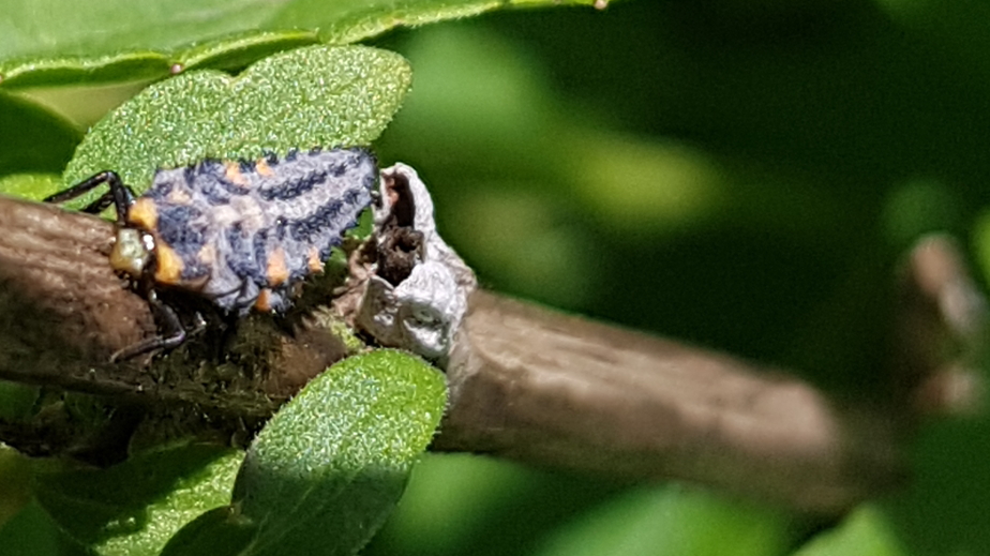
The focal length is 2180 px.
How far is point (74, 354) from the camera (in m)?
0.065
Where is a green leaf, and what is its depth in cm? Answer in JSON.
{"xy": [250, 110], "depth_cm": 7.6}
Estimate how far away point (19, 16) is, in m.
0.094
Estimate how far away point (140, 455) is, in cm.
7.5
